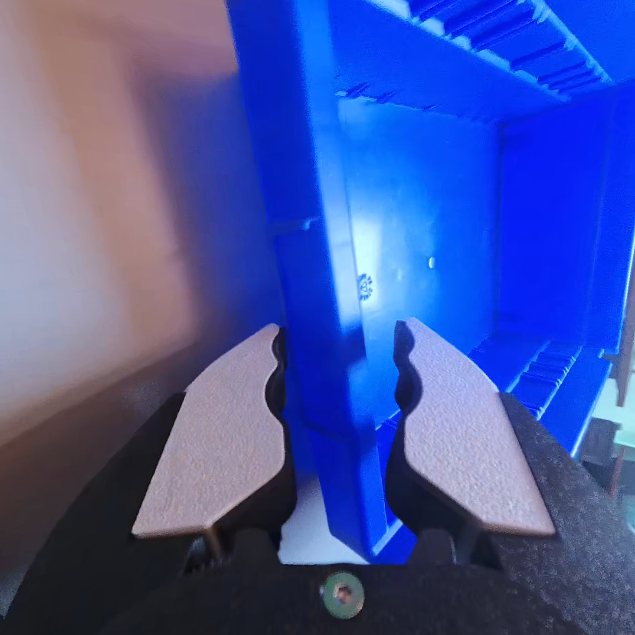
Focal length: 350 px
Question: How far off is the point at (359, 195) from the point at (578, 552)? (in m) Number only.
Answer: 0.168

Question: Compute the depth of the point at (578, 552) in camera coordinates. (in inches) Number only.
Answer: 2.0

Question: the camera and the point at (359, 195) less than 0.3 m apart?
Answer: yes

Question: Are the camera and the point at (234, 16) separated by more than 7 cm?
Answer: yes

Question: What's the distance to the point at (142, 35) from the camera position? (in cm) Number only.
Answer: 11.9

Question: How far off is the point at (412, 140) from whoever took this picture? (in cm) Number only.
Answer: 21.1

